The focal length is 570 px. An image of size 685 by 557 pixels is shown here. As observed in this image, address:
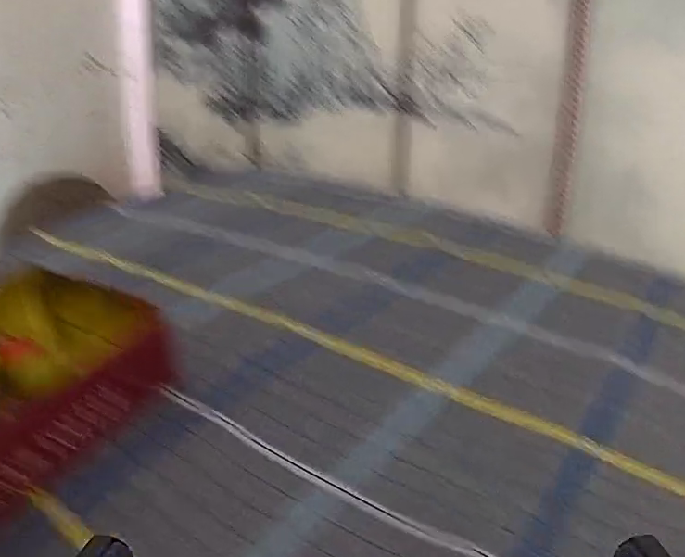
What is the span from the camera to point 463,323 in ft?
1.432

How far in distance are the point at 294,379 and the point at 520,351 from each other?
166 mm

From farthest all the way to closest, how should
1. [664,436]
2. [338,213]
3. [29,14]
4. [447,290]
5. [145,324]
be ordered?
[29,14] > [338,213] > [447,290] > [145,324] > [664,436]

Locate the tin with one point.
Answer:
[35, 451]

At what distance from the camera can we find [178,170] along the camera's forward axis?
186.7 cm

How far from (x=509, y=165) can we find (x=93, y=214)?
71.8 cm

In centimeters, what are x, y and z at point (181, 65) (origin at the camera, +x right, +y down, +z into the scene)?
(-50.8, -68.8, 167.7)

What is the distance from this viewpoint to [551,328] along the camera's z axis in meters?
0.434

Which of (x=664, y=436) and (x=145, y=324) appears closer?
(x=664, y=436)

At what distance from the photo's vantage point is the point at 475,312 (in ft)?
1.491

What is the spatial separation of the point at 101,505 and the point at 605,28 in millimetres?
899

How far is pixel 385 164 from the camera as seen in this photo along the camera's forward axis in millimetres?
1359

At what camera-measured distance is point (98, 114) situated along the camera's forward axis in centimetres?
179.0

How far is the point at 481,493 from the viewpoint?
27.5cm

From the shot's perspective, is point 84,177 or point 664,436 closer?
point 664,436

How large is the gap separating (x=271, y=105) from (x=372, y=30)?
38.3 cm

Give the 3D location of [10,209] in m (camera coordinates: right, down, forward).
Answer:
(-1.020, -0.250, 1.549)

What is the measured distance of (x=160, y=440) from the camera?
12.28 inches
